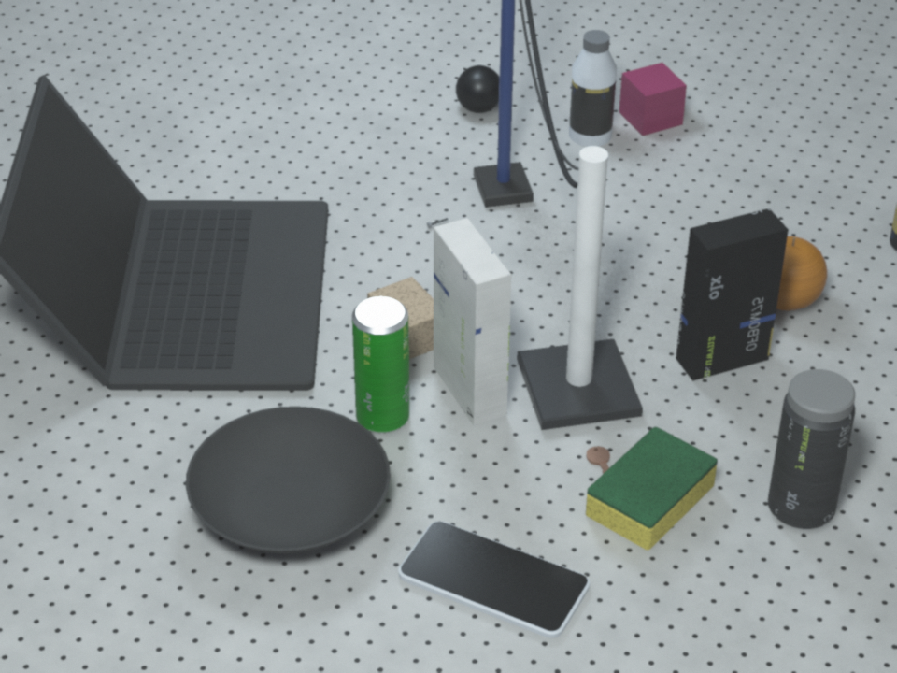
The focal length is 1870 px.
<question>Has the can @ (381, 364) got more than 3 m of space between it and the camera? True or false?</question>
<answer>false</answer>
<question>What's the range from the camera to the key @ (599, 457)?</question>
<answer>It's about 1.79 m away.</answer>
<question>How far apart are the can @ (381, 364) and the key @ (599, 457) in real space, point to point?</question>
<answer>Roughly 0.23 m.</answer>
<question>Need depth of the bottle @ (592, 92) from the camera.</question>
<answer>2.14 m or so.</answer>
<question>Is the gap between the camera and the surface at (165, 344) smaller than 0.9 m? True or false?</question>
<answer>false</answer>
<question>Which of the ball @ (477, 89) and the surface at (372, 560) is at the greater distance from the camera?</question>
<answer>The farther one is the ball @ (477, 89).</answer>
